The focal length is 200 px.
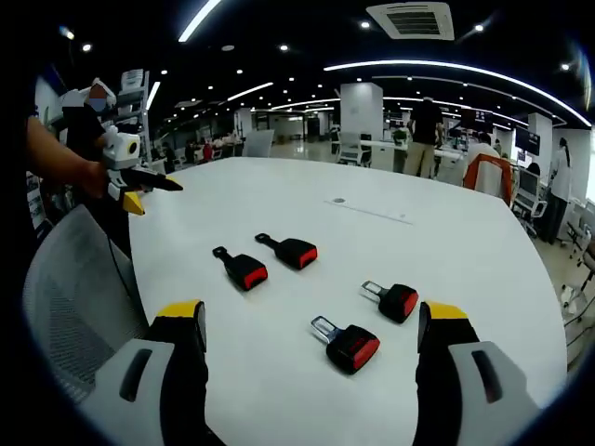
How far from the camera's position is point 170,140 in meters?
5.001

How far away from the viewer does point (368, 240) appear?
423 mm

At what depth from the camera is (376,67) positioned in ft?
11.357

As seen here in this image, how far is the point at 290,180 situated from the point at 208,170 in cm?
87.2

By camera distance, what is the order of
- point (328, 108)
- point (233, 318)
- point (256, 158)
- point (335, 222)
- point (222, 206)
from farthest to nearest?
point (328, 108)
point (256, 158)
point (222, 206)
point (335, 222)
point (233, 318)

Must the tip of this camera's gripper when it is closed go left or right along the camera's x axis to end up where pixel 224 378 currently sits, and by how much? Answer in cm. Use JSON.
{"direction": "left", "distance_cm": 9.4}

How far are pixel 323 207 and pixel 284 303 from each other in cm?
38.1

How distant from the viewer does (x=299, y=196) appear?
2.333 ft

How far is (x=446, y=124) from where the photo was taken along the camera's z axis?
4159 millimetres

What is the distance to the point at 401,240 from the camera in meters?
0.413

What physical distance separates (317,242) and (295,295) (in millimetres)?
158

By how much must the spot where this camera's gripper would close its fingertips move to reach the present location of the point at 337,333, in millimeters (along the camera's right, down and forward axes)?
(36, 74, 78)

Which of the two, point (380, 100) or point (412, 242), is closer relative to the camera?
point (412, 242)

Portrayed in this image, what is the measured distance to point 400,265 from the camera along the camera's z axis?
334mm

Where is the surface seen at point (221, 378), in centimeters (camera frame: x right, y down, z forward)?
(-9.3, 18.3, 15.4)

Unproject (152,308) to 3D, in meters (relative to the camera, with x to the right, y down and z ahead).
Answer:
(-0.256, 0.153, 0.234)

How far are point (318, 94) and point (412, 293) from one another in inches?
256.41

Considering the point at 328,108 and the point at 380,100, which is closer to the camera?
the point at 380,100

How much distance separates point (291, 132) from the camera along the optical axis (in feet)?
20.161

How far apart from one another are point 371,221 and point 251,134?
5.899 ft

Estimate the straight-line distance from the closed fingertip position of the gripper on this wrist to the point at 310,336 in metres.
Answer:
0.127

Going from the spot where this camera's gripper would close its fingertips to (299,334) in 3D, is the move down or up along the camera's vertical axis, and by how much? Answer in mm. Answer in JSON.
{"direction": "down", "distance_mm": 87}

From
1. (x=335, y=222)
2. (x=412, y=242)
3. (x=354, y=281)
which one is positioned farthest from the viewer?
(x=335, y=222)

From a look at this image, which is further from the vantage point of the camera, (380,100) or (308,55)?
(380,100)

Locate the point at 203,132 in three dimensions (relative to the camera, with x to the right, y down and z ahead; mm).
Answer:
(-3438, -2976, 5635)

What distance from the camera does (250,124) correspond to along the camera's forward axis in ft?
19.724

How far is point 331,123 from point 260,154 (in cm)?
472.5
